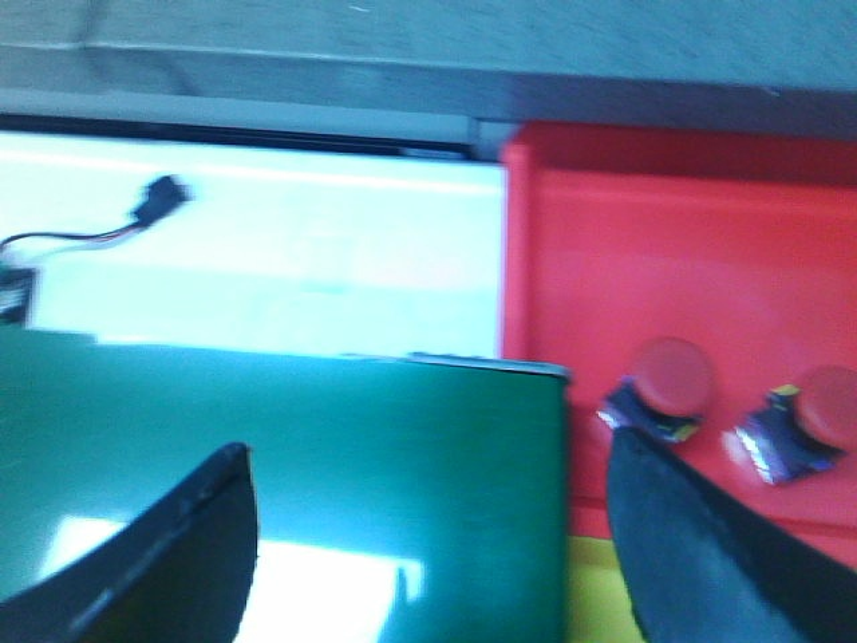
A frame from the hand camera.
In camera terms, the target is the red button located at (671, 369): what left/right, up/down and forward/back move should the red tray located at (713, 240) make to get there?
6.6 centimeters to the left, then 6.9 centimeters down, then 11.3 centimeters back
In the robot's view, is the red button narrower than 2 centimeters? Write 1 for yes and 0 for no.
0
